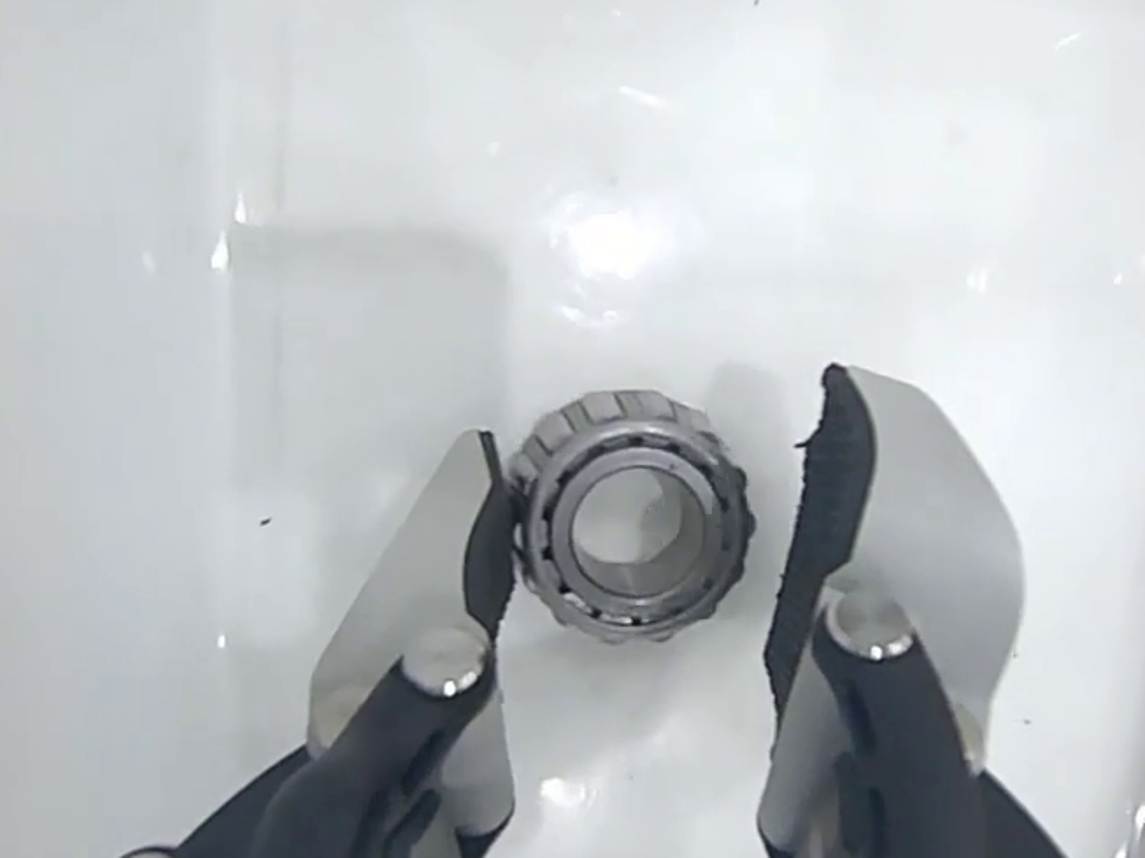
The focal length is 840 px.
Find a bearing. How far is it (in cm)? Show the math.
Pixel: (633, 513)
Edges: (621, 389), (648, 641)
Size in the image = √((648 − 621)² + (641 − 389)²) = 253 px
True size ≈ 3.7 cm
Distance from the camera = focal length × true size ÷ size in the image = 840 × 3.7 ÷ 253 = 12.3 cm
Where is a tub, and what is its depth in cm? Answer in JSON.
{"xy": [942, 132], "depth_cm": 13.2}
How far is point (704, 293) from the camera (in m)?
0.132
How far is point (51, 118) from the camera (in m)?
0.114
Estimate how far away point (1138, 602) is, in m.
0.152
